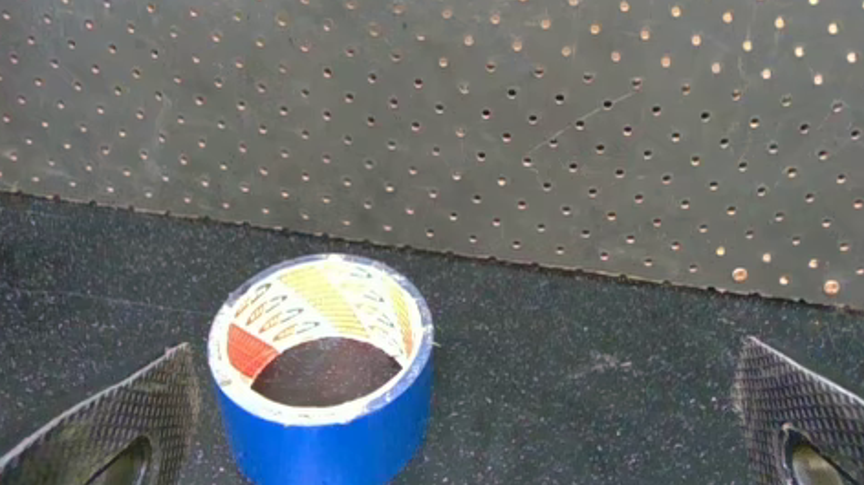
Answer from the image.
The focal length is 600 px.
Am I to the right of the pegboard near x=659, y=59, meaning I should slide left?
no
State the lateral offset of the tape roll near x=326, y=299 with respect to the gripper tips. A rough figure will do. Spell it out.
seven centimetres to the left
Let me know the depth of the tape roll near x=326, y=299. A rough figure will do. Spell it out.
twenty-nine centimetres
